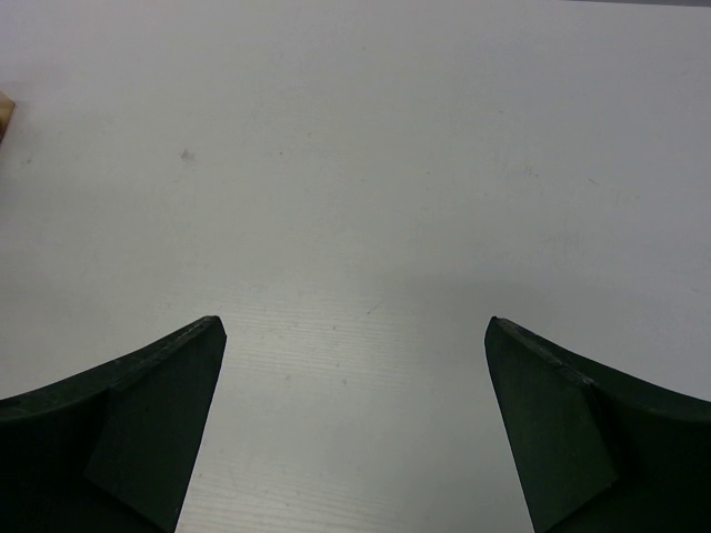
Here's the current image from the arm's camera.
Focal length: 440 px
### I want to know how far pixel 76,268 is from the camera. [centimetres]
That's 46.0 centimetres.

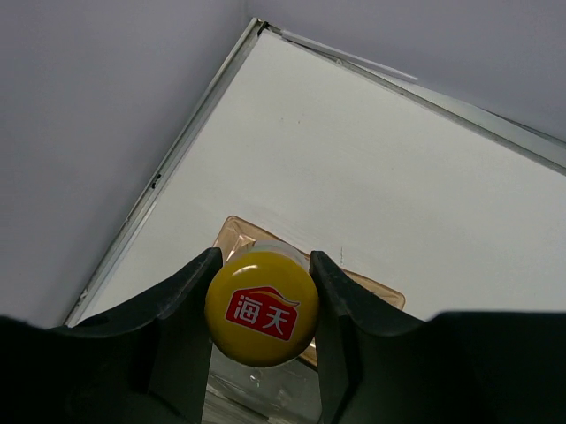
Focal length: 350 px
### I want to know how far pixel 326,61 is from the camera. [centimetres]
That's 40.2 centimetres.

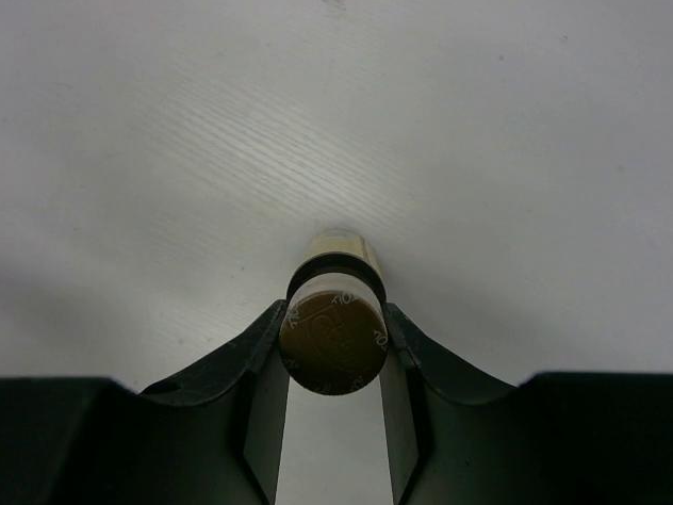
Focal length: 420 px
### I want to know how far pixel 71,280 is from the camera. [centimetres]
That's 25.6 centimetres.

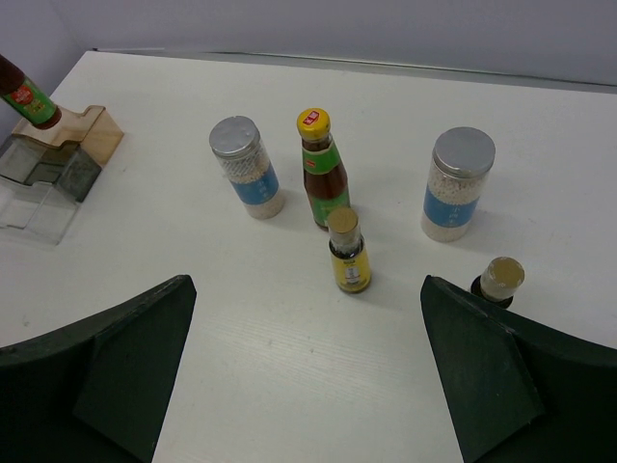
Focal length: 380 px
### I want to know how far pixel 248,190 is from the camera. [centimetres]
That's 48.4 centimetres.

